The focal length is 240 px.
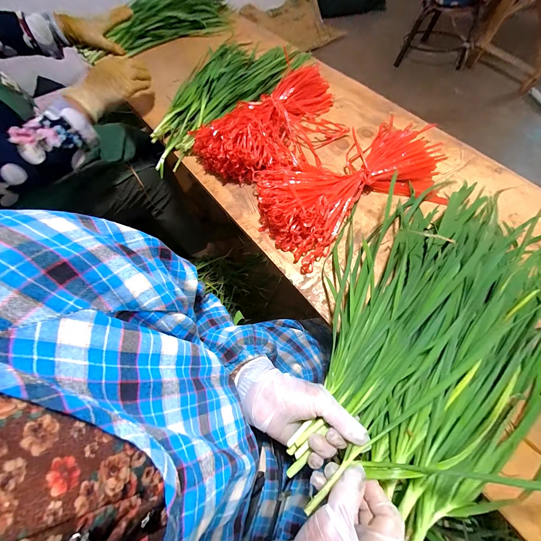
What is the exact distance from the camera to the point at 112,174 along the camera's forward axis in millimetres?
679

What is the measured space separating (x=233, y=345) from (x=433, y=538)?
1.905 ft

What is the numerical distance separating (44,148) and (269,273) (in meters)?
0.780

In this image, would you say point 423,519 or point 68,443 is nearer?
point 68,443

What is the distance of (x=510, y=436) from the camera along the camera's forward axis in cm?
28.8

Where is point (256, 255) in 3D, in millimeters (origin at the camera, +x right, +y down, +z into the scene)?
(-62, -67, 1102)

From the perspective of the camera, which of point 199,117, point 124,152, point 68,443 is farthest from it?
point 124,152

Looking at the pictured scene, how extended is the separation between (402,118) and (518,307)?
440mm

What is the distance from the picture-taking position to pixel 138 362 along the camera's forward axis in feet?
0.541

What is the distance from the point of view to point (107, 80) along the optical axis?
0.489 metres

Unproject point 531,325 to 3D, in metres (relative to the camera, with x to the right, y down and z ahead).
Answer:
(0.357, 0.075, 0.329)

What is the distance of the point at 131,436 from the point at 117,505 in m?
0.036

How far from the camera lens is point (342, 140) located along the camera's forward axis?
1.711ft

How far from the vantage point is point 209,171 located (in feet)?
1.666

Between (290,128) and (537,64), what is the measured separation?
6.114ft

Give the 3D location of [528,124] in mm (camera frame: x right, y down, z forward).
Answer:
(1510, -854, 1412)

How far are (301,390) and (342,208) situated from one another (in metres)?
0.305

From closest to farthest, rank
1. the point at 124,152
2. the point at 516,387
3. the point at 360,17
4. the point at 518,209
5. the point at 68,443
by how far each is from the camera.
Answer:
the point at 68,443
the point at 516,387
the point at 518,209
the point at 124,152
the point at 360,17

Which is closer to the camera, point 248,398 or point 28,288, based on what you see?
point 28,288

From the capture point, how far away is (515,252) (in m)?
0.382

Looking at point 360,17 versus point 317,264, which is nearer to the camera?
point 317,264

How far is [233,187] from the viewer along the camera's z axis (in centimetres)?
49.3

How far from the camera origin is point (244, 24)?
745 mm
